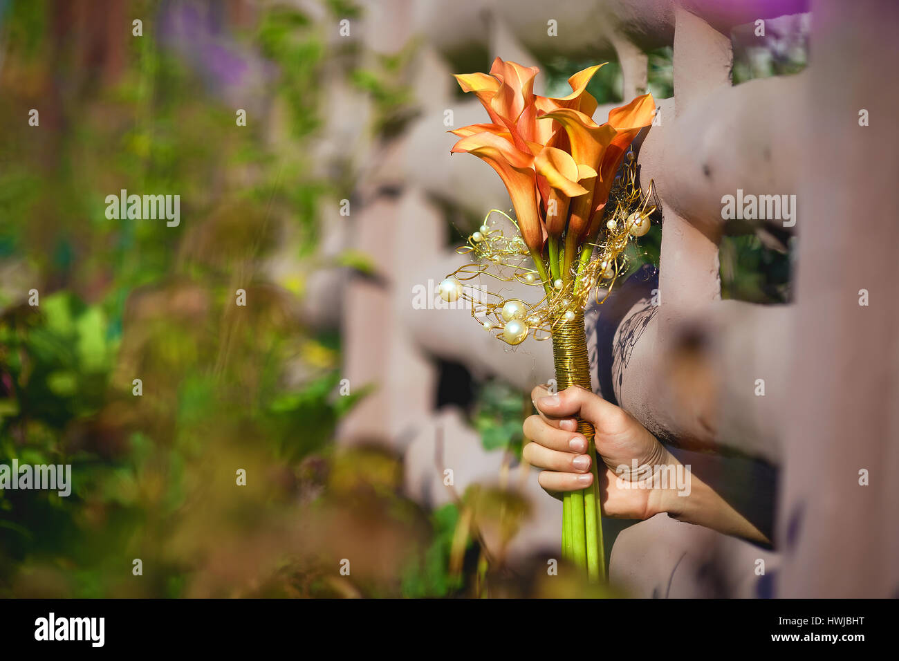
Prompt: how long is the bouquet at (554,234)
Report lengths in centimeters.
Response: 34.0 cm

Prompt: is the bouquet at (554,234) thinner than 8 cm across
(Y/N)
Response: N

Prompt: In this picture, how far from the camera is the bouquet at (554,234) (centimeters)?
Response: 52.1 cm

